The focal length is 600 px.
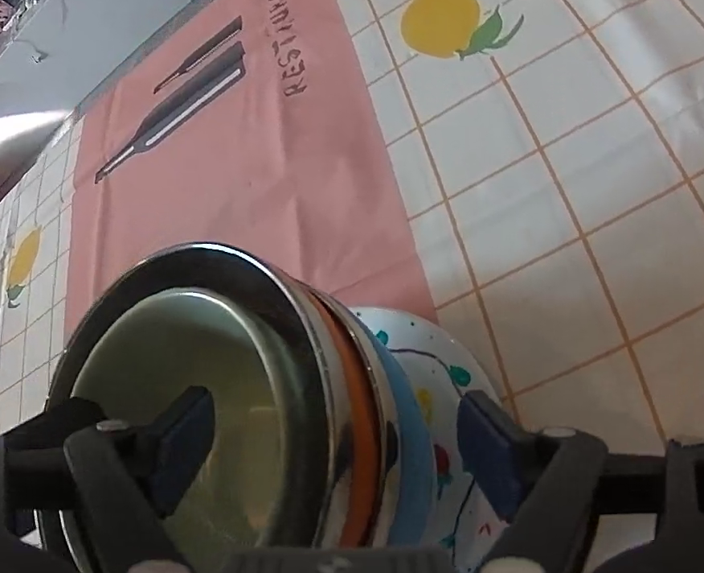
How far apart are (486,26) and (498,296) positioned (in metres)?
0.145

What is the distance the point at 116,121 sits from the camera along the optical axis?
48.3 cm

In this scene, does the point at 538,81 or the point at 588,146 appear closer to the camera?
the point at 588,146

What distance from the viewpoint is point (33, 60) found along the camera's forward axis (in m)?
1.409

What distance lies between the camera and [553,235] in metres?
0.228

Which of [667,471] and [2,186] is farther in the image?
[2,186]

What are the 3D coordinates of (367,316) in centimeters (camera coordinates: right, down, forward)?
(0.6, 1.2, 24.0)

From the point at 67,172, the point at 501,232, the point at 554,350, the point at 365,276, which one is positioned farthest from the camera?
the point at 67,172

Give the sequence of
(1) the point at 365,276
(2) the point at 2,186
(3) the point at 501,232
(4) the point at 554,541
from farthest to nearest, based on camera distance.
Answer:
(2) the point at 2,186 > (1) the point at 365,276 > (3) the point at 501,232 > (4) the point at 554,541

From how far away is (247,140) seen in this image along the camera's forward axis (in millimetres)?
361

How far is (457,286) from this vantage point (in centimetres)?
24.6

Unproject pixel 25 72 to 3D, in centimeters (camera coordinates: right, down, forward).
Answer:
(-91.2, -59.1, 143.2)

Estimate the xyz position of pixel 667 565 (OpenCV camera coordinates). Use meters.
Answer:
(0.035, 0.031, 0.055)

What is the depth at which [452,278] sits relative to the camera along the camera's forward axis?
0.248 meters

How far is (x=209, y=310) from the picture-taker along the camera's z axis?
148 millimetres

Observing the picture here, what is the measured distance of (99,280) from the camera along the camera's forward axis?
408mm

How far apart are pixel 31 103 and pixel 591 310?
1.751 metres

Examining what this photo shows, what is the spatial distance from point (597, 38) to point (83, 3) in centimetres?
145.7

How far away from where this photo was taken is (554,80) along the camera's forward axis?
25.0cm

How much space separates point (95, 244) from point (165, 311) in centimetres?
31.2

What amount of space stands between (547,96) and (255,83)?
0.205 meters

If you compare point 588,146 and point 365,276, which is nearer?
point 588,146

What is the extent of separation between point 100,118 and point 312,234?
0.320 m
